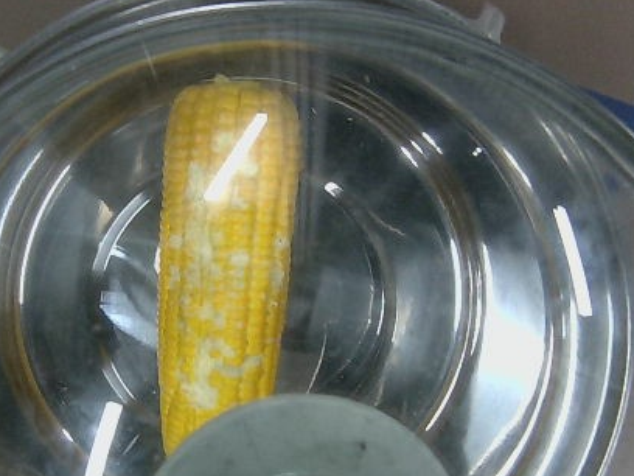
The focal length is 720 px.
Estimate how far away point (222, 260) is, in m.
0.259
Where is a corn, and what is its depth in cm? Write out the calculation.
Position in the image: (232, 142)
Endpoints: (158, 263), (288, 270)
Span in pixels = √((288 − 158)² + (270 − 263)²) = 130 px
Real span ≈ 4.9 cm
Depth = focal length × real span ÷ span in pixels = 720 × 4.9 ÷ 130 = 27.1 cm
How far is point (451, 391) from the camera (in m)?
0.288
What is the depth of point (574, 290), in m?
0.237
